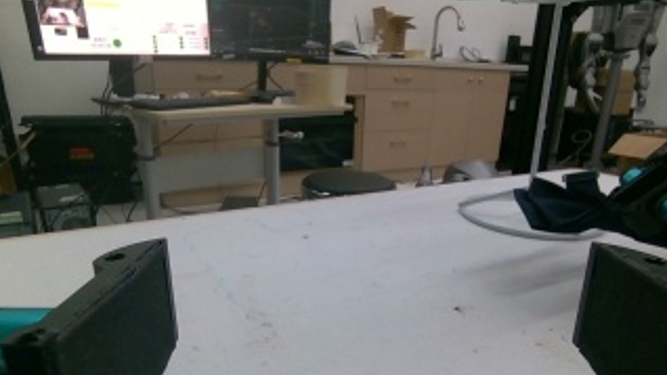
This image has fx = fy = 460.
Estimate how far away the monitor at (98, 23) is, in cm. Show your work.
Actual size ~ 59.0 cm
Endpoints: (28, 23), (208, 23)
Size in pixels = 208 - 28 = 180 px
Depth = focal length * actual size / size in pixels = 460 * 59.0 / 180 = 150.8 cm
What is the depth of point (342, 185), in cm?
146.7
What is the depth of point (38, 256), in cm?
33.7
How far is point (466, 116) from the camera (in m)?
3.267
